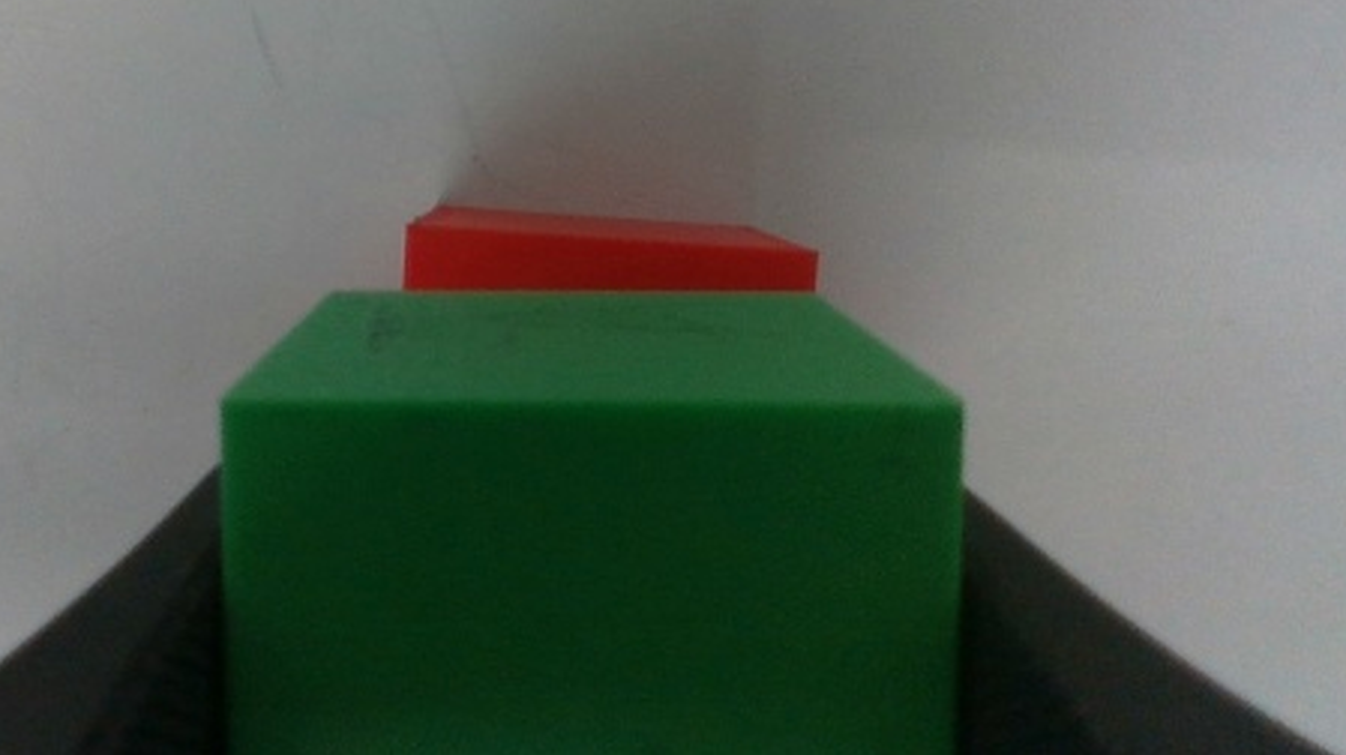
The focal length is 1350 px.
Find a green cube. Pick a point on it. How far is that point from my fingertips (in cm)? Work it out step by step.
Where the fingertips would meet: pixel (573, 586), depth ≈ 11.9 cm
Green cube: pixel (595, 513), depth ≈ 9.9 cm
Forward = object depth - fingertip depth = 9.9 - 11.9 = -2.0 cm
Right of the fingertips ≈ 0.0 cm
Down from the fingertips ≈ -1.1 cm
Total distance = sqrt(forward^2 + right^2 + down^2) = sqrt((-2.0)^2 + 0.0^2 + (-1.1)^2) = 2.3 cm
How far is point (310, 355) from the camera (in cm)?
11.9
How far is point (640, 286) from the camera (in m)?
0.171
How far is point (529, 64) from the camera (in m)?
0.208
